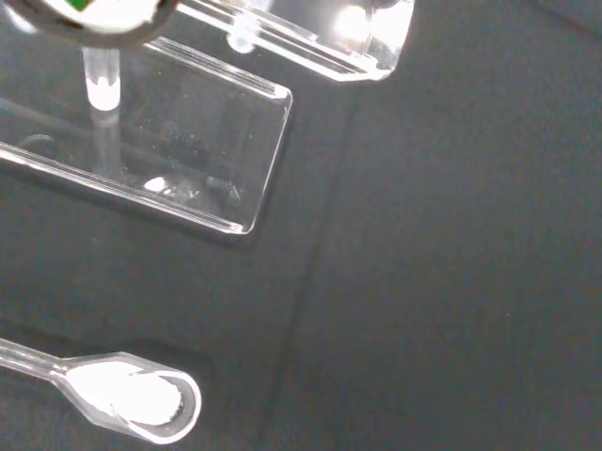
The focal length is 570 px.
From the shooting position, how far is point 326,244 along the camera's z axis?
13.54 inches

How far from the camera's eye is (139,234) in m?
0.312

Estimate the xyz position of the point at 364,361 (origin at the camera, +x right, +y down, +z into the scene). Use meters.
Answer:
(0.035, 0.079, 0.336)

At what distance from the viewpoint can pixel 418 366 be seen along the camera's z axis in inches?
13.59

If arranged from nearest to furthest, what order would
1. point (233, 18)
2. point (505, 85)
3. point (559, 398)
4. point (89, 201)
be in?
point (233, 18)
point (89, 201)
point (559, 398)
point (505, 85)

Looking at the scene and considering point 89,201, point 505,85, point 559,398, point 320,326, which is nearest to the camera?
point 89,201

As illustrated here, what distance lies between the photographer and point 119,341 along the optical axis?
298 millimetres

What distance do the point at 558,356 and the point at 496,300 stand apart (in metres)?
0.056

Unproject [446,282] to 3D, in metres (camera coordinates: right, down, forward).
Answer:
(0.090, 0.035, 0.363)

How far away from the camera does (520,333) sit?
0.371 m

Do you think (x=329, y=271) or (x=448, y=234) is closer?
(x=329, y=271)

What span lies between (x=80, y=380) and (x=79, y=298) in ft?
0.140

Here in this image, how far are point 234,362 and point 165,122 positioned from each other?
0.461ft

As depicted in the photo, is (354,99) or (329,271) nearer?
(329,271)

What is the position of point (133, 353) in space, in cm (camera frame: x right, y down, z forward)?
(-8.8, 6.6, 29.8)

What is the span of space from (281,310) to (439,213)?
12.4 cm

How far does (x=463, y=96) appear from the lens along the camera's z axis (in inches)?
15.64

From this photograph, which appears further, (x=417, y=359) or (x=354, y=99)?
(x=354, y=99)

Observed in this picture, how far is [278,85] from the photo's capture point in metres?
0.355

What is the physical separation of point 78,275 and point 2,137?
0.082 m

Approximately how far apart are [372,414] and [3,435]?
190 millimetres

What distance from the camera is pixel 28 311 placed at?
288 mm

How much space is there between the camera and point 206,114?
13.28 inches
